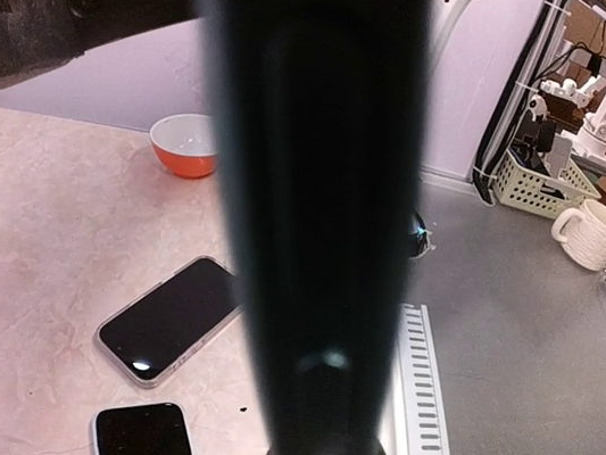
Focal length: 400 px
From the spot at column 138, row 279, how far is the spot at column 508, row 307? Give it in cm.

43.5 cm

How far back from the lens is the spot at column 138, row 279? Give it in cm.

38.0 cm

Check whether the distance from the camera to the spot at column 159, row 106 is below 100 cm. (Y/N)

Y

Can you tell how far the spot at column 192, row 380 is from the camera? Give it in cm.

31.2 cm

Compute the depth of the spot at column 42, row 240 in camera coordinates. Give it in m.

0.384 m

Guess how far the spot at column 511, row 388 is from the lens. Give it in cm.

35.9 cm

